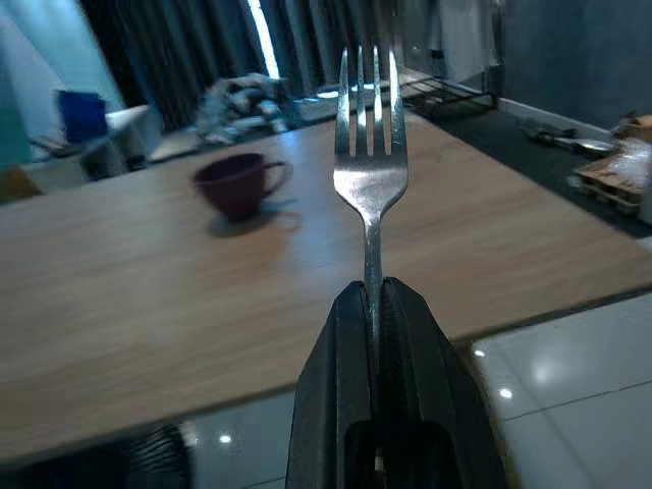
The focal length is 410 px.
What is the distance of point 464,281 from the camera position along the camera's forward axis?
0.32m

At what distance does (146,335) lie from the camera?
1.156 ft

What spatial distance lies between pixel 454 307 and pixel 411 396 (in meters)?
0.24

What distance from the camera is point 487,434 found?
6.7 cm

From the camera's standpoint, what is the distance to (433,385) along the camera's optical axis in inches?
2.76

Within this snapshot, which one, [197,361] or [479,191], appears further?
[479,191]

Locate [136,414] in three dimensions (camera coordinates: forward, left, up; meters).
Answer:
(0.278, 0.127, -0.116)

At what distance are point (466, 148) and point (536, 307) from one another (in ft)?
1.04

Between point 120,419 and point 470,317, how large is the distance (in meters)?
0.24

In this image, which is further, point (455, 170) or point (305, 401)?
point (455, 170)

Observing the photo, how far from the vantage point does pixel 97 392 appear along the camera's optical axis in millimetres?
304

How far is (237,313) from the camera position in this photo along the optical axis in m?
0.35

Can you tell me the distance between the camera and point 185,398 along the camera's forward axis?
280mm

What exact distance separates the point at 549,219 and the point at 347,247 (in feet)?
0.59

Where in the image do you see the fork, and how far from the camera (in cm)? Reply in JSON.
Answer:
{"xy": [370, 172], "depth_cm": 13.1}

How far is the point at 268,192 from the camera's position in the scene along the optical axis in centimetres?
55.0

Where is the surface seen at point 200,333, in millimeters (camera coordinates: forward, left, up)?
(338, 102, -75)

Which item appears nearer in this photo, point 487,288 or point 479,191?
point 487,288
